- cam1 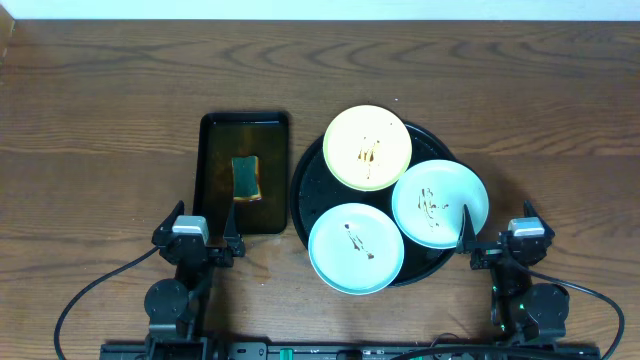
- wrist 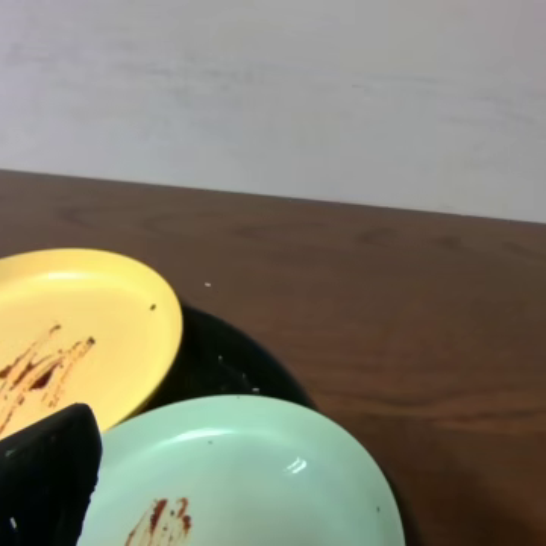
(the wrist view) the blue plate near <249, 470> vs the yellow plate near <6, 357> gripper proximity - The blue plate
